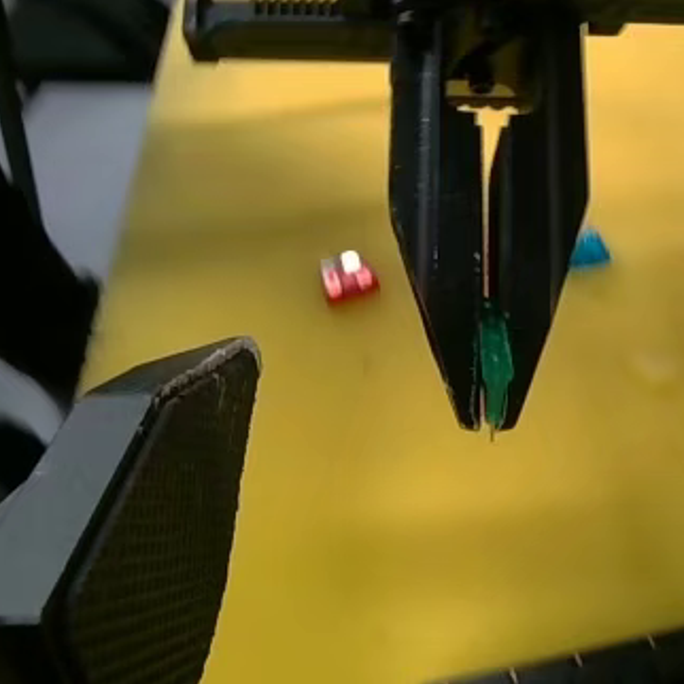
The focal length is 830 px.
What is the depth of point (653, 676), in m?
0.167
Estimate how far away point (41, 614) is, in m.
0.054
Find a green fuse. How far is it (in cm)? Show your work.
Position in the image: (496, 355)
Endpoints: (497, 309), (497, 430)
Span in the image = 430 - 309 = 121 px
Real span ≈ 1.9 cm
Distance = focal length * real span / span in the image = 830 * 1.9 / 121 = 13.0 cm
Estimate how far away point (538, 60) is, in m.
0.152
